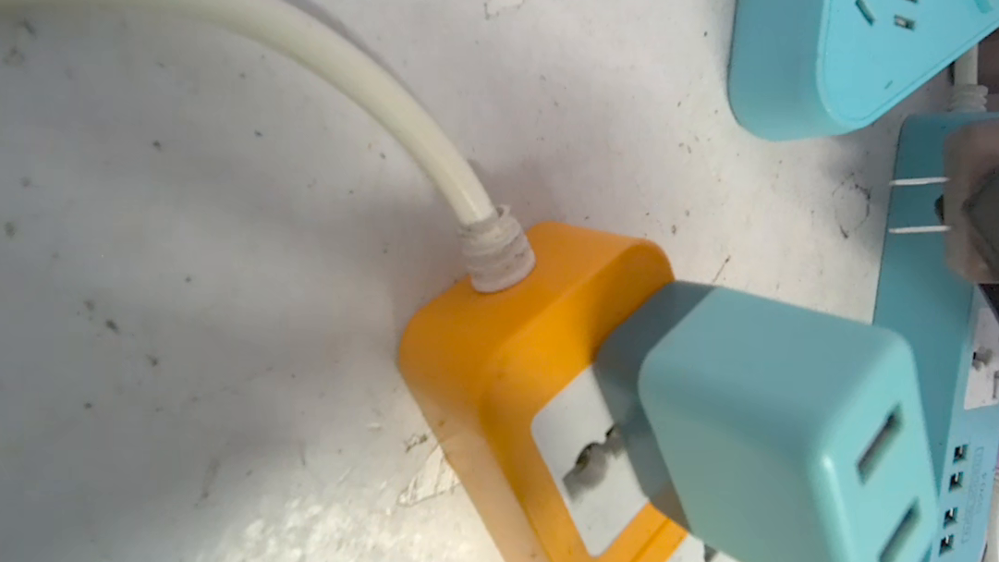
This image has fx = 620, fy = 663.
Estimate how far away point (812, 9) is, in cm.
14.7
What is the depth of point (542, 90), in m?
0.138
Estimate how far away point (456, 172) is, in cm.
11.5
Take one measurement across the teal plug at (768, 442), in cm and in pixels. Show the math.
Actual size ≈ 4.3 cm
Edge pixels: (711, 545), (839, 318)
Size in the image = √((839 - 711)² + (545 - 318)²) = 261 px
